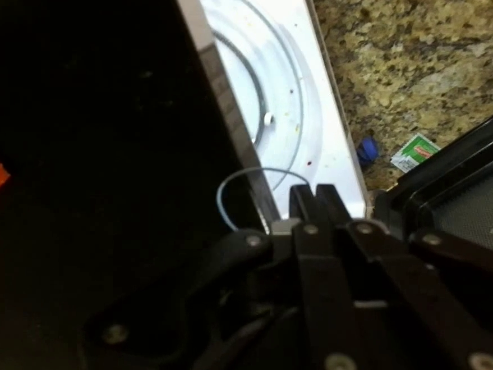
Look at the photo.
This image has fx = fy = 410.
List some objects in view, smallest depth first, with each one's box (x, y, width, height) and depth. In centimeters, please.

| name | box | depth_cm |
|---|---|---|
| green packet | [391, 134, 49, 38] | 43.4 |
| blue plastic cap | [356, 136, 23, 31] | 43.4 |

